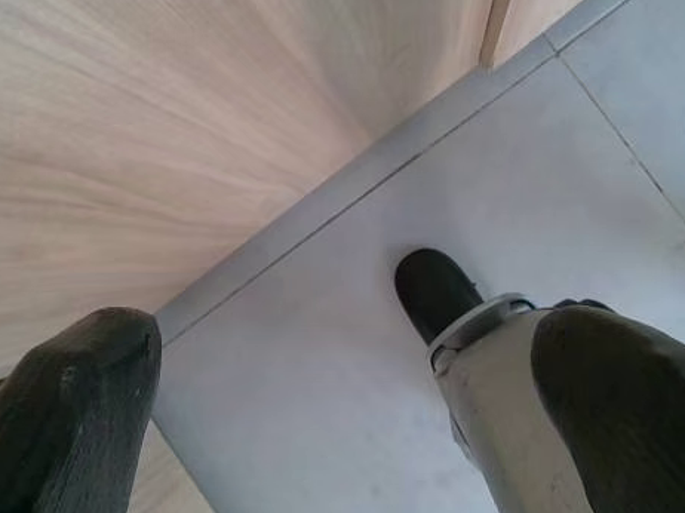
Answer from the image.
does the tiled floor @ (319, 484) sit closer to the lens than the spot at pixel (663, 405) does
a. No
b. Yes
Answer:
a
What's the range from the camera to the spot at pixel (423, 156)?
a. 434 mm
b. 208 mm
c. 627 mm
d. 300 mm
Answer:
c
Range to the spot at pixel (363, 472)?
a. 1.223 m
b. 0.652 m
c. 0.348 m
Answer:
b
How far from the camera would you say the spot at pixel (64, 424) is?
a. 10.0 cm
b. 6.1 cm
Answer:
b
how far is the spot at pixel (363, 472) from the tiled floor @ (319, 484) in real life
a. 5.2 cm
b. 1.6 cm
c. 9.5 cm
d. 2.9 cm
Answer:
a
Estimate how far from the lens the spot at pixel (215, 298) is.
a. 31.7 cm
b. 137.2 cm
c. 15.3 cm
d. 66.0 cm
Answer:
d
